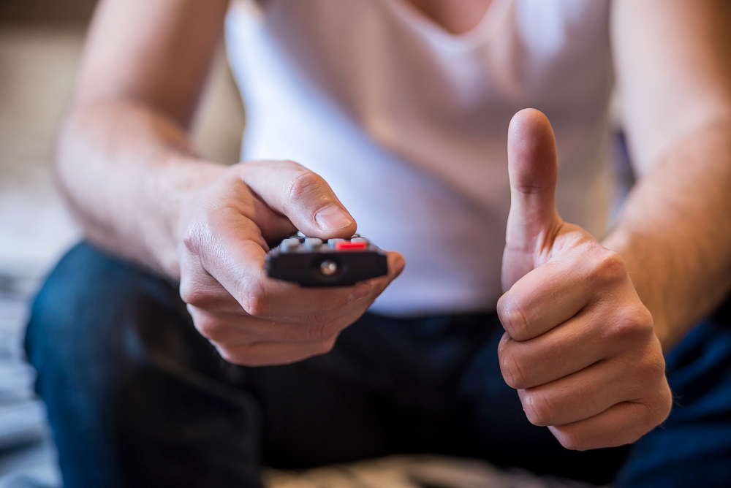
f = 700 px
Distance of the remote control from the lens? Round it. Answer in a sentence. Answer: It's about 0.28 m away.
